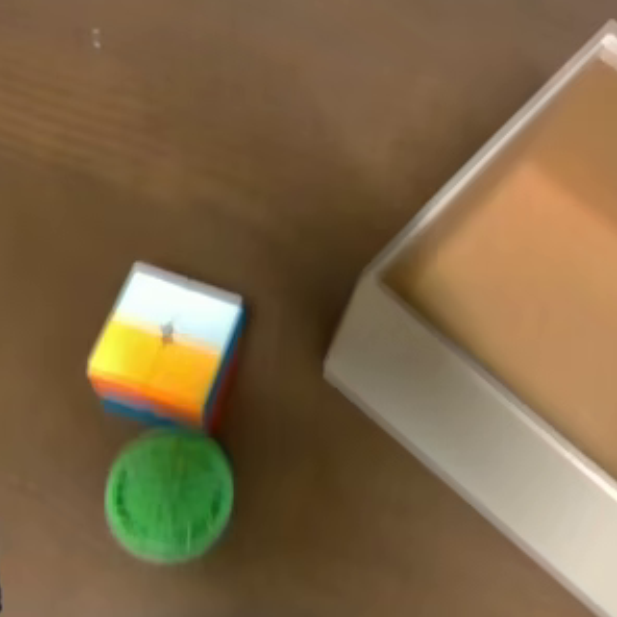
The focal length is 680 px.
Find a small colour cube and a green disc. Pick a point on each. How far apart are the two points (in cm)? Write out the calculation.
Small colour cube: pixel (163, 355), depth ≈ 27.2 cm
Green disc: pixel (171, 482), depth ≈ 27.6 cm
Difference across the image ≈ 5.2 cm
Depth difference = 27.6 − 27.2 = 0.4 cm
Straight-line distance = √(difference across the image² + depth difference²) = √(5.2² + 0.4²) = 5.2 cm
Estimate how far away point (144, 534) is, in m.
0.268
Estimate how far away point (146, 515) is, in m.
0.271
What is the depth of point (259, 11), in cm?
42.5
